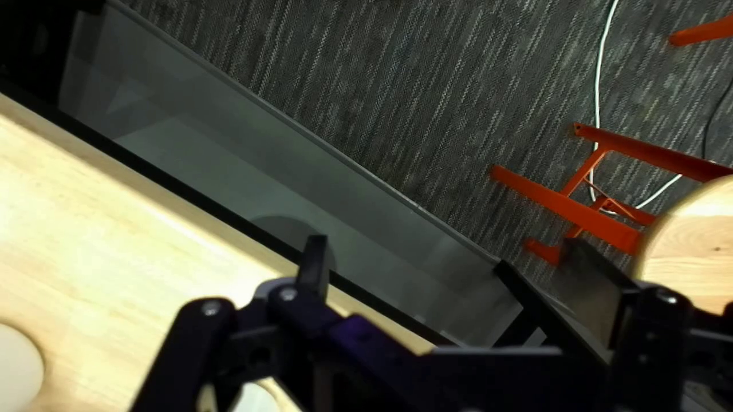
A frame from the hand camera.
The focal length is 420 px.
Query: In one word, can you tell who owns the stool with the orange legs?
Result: Unknown
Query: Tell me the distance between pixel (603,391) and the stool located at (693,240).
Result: 0.781 m
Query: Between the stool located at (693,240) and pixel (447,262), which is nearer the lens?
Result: the stool located at (693,240)
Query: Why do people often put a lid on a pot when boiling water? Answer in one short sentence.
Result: A lid traps heat so the water boils faster.
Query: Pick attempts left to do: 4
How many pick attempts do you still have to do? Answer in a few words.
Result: 4 pick attempts
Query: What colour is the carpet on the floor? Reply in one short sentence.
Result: The carpet is dark grey.
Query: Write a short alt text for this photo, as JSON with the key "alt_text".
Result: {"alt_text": "View from a robot's wrist over a pale wooden surface, with carpet and a stool beyond it"}
